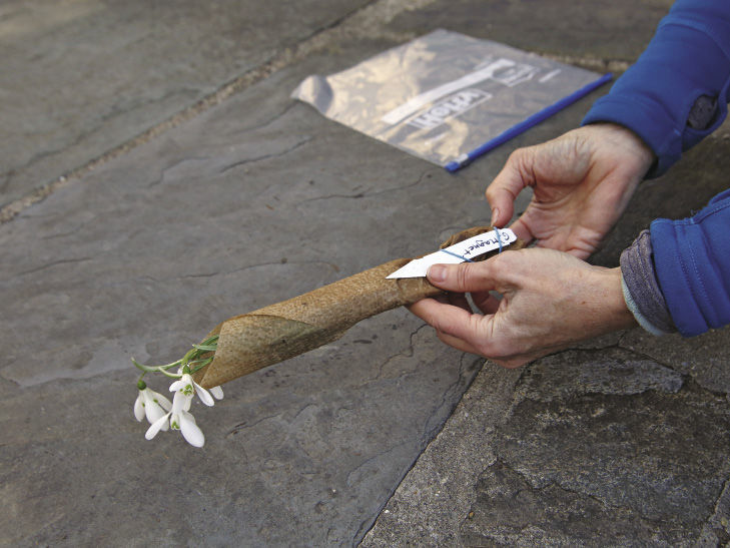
Depth of the rolled paper wrap from the viewer?
1. 49.8 centimeters
2. 100.8 centimeters

1.

